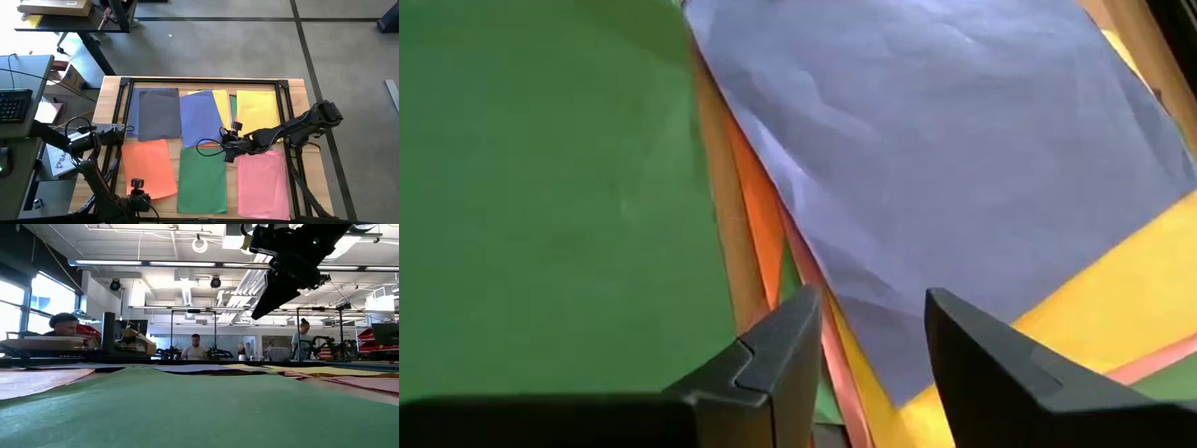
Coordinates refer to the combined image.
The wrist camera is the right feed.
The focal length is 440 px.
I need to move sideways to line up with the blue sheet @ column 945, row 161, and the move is 5.3 cm to the right.
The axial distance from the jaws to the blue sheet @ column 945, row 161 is 16.1 cm.
